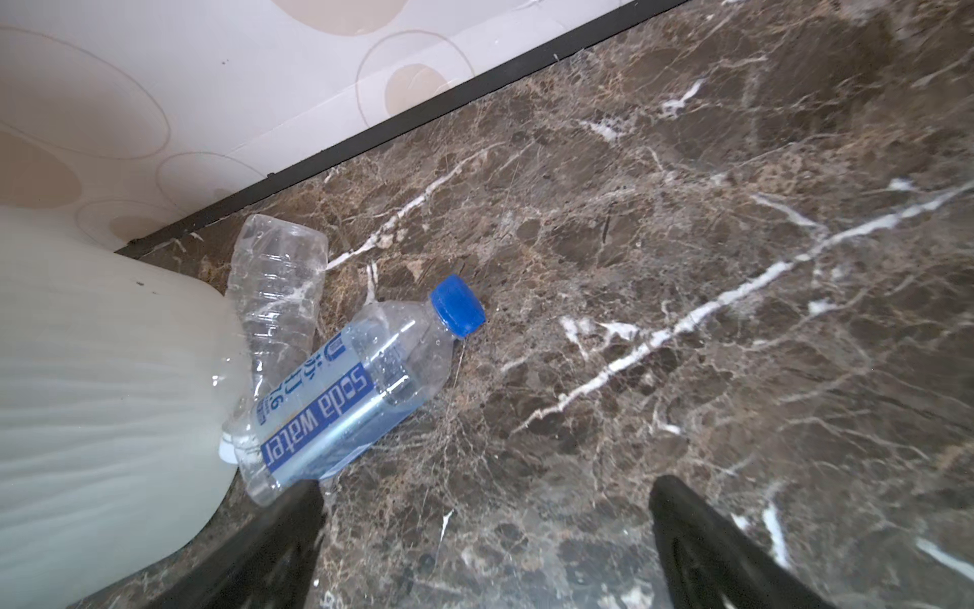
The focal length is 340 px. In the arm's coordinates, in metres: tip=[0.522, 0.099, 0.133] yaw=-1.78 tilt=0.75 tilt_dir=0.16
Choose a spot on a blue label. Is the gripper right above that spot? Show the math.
Blue label: pixel (346, 392)
Going straight down, the gripper lands at: (545, 436)
Error right in the image ≈ -0.094 m
Error up in the image ≈ 0.025 m
Image right, in the arm's axes = (cos(yaw), sin(yaw)) = (cos(-1.78), sin(-1.78)) = (-0.208, -0.978)
Image up, in the arm's axes = (-sin(yaw), cos(yaw)) = (0.978, -0.208)
Move = error right × image right + error up × image up = -0.094 × (-0.208, -0.978) + 0.025 × (0.978, -0.208) = (0.044, 0.087) m
Goal = tip + move = (0.522, 0.099) + (0.044, 0.087) = (0.566, 0.186) m
Length of the move = √(0.044² + 0.087²) = 0.097 m
Lined up (within 0.02 m)? 0.097 ≥ 0.02, so no
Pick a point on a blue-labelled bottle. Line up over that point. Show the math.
Blue-labelled bottle: pixel (377, 371)
Going straight down, the gripper lands at: (545, 436)
Error right in the image ≈ -0.077 m
Error up in the image ≈ 0.035 m
Image right, in the arm's axes = (cos(yaw), sin(yaw)) = (cos(-1.78), sin(-1.78)) = (-0.208, -0.978)
Image up, in the arm's axes = (-sin(yaw), cos(yaw)) = (0.978, -0.208)
Move = error right × image right + error up × image up = -0.077 × (-0.208, -0.978) + 0.035 × (0.978, -0.208) = (0.050, 0.068) m
Goal = tip + move = (0.522, 0.099) + (0.050, 0.068) = (0.572, 0.167) m
Length of the move = √(0.050² + 0.068²) = 0.084 m
Already lined up (within 0.02 m)? 0.084 ≥ 0.02, so no
